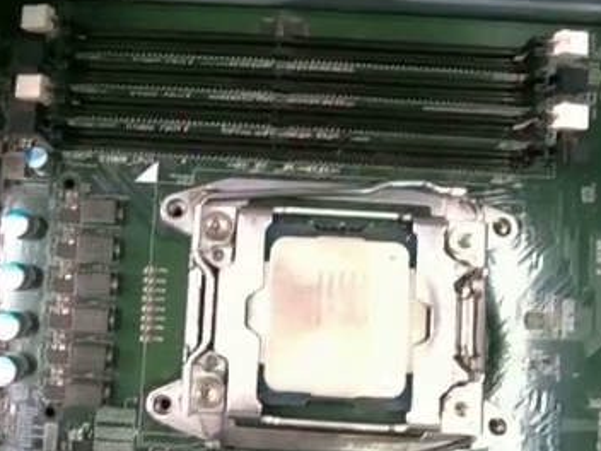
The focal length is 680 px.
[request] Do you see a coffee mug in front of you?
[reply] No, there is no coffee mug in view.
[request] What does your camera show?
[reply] It shows a close-up of a green computer circuit board with a processor held in a metal frame and a row of long dark memory slots.
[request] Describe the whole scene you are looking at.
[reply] You are looking at a green circuit board with a processor clamped in a silvery metal socket frame near the lower middle. Above it, long dark memory slots run across the board, with light and dark clips at their ends. Small grey components and shiny round-topped capacitors line the left side.
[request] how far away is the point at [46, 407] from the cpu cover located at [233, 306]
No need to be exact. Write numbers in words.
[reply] Six centimetres.
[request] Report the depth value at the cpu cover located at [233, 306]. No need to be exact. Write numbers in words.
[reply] Nineteen centimetres.
